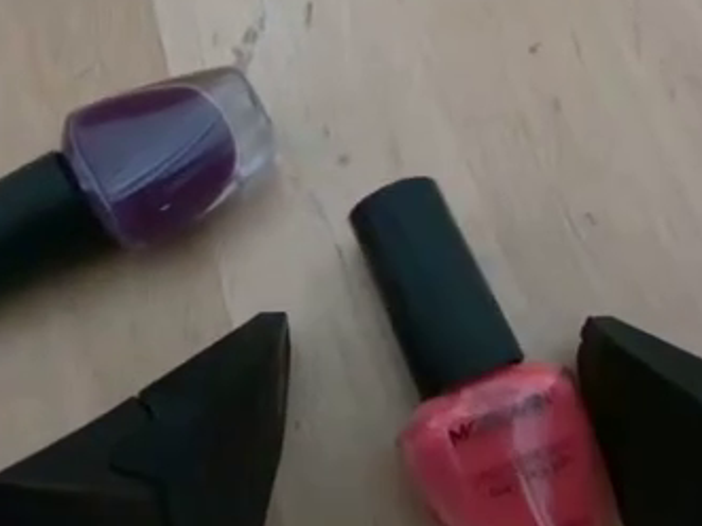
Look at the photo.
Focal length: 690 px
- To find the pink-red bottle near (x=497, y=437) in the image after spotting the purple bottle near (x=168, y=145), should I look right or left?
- Right.
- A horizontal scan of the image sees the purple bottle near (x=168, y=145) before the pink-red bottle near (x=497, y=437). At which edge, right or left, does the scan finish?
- Right.
